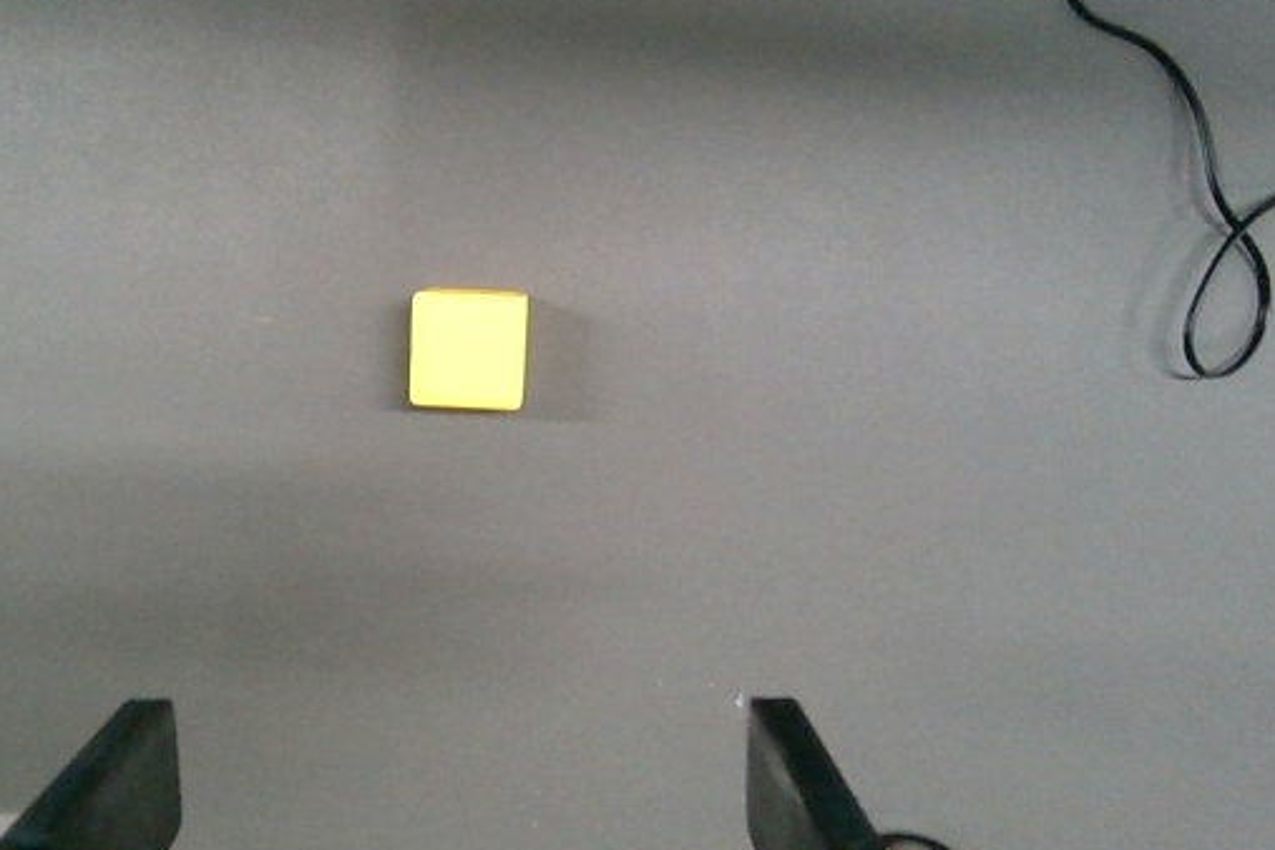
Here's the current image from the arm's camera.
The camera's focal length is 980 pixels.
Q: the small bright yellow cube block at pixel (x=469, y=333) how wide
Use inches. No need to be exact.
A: Close to 2 inches.
